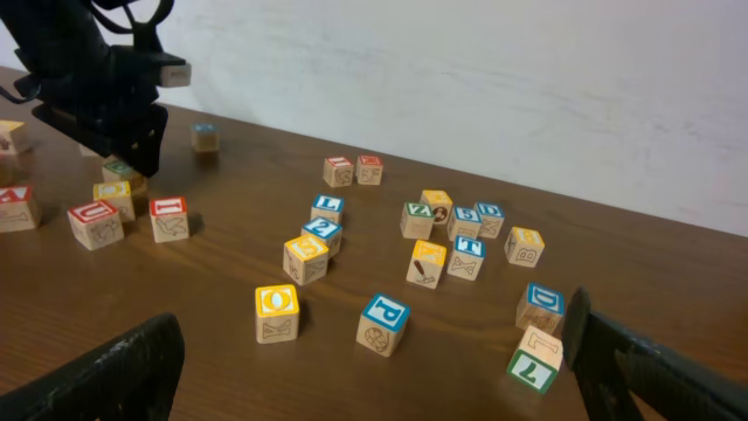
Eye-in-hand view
Query: If the arm picks up objects in order from the right of the image to the left, which does it grab first, the numbered cube at (386, 313) or the green block at (528, 368)?
Result: the green block
Query: Does a tool sliding straight from the numbered cube at (386, 313) to the green block at (528, 368) move toward the image's right edge?
Result: yes
